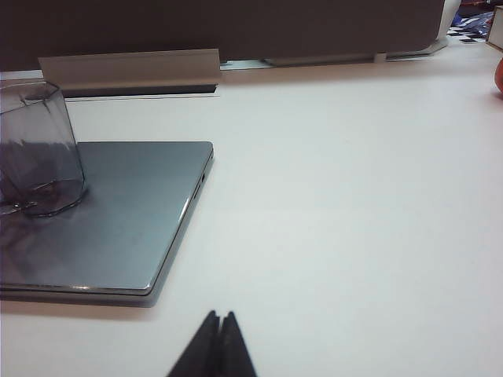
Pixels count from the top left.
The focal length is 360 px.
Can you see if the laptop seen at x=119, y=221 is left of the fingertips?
Yep
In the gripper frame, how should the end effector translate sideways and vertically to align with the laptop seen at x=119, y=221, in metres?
0.117 to the left, 0.111 down
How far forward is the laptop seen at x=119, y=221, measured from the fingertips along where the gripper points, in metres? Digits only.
0.192
